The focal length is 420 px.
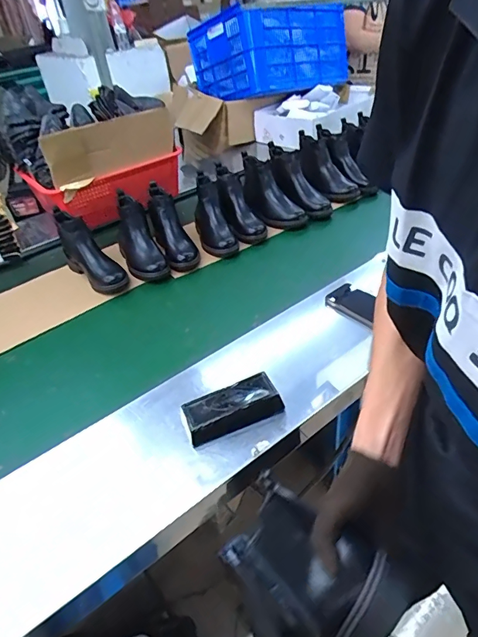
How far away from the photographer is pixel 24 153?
1166 mm

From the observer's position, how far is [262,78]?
155.1 cm

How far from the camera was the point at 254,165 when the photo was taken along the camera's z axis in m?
1.24

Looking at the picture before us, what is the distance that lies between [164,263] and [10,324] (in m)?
0.47

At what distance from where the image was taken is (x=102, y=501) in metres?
0.62

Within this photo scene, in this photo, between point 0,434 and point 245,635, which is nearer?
point 0,434

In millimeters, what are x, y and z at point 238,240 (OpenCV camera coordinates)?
(-1, -209, 1134)

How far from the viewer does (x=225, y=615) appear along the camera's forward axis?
1127 mm

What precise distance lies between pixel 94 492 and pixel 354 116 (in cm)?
144.7

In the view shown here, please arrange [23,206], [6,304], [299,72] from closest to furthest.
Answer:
[6,304], [23,206], [299,72]

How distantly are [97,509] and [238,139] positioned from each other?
1.48 metres

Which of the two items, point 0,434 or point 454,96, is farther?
point 0,434

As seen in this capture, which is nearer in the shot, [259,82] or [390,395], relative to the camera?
[390,395]

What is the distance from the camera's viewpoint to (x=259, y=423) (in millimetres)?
675

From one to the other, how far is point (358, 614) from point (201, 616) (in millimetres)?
902

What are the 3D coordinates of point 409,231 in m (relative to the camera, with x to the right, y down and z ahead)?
(0.127, -0.065, 0.316)

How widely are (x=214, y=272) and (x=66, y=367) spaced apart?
42.2 cm

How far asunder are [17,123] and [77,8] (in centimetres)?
102.6

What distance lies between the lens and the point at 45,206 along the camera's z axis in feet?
4.55

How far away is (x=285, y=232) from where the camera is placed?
3.939ft

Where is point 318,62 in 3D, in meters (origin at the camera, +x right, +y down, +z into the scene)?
(0.311, -1.004, 1.664)

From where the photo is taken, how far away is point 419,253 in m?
0.32

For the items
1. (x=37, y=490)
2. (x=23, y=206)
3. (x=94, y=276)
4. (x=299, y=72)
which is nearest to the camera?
(x=37, y=490)
